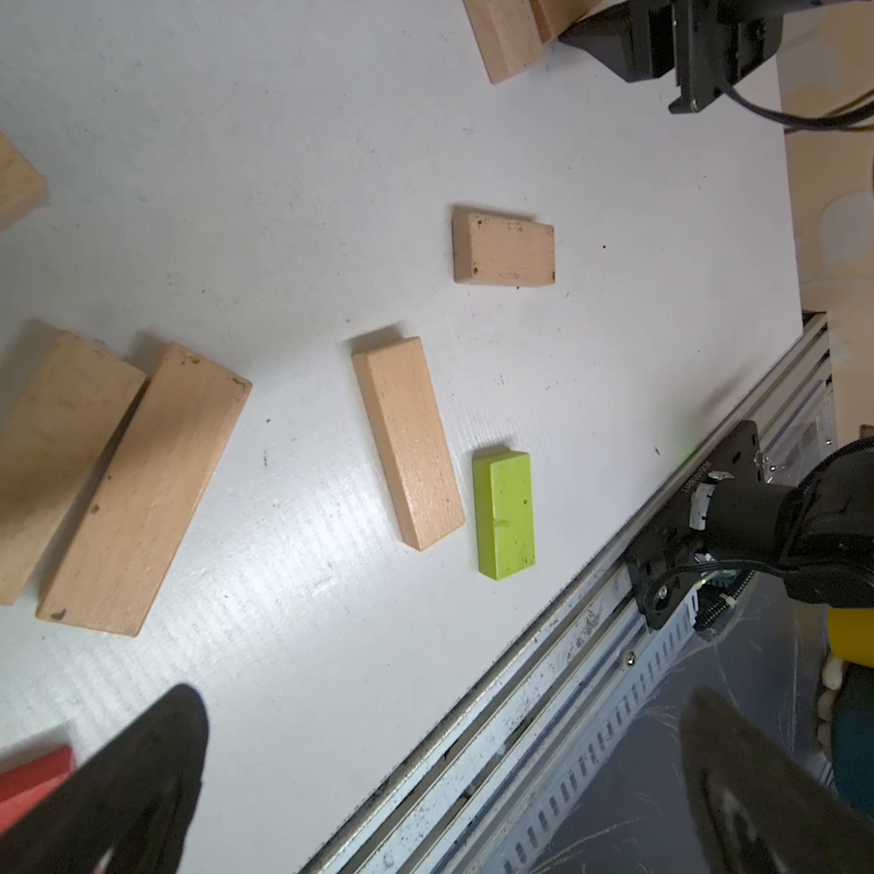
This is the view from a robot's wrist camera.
Prompt: wrist view, how much up or down to line the jaws with the red plank in meters? No need to be exact. Count down as positive.
Response: 0.07

Prompt: left or right to line up w/ the red plank?
Response: left

Prompt: Advance the TCP 0.04 m along its approach direction: would it remain short of the red plank?
Response: No

